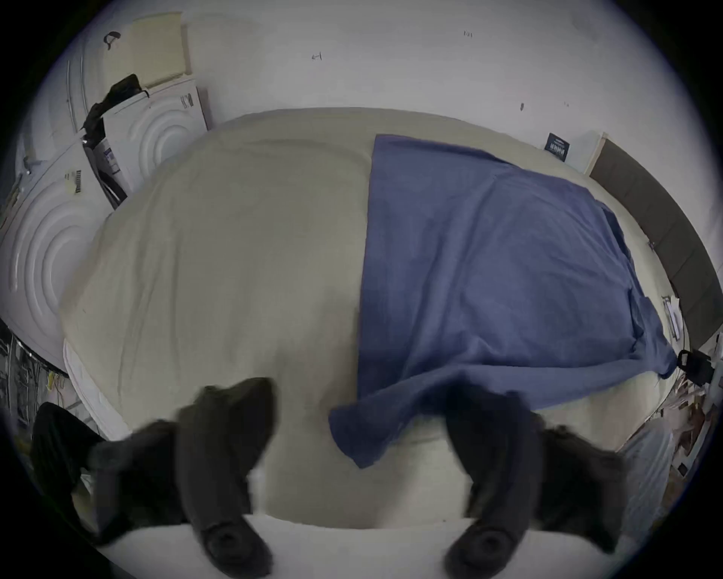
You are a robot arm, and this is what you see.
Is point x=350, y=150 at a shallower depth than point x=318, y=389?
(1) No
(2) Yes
(1) No
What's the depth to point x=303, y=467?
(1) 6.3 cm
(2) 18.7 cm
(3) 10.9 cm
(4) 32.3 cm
(3) 10.9 cm
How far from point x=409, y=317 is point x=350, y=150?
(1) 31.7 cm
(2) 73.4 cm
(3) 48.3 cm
(1) 31.7 cm
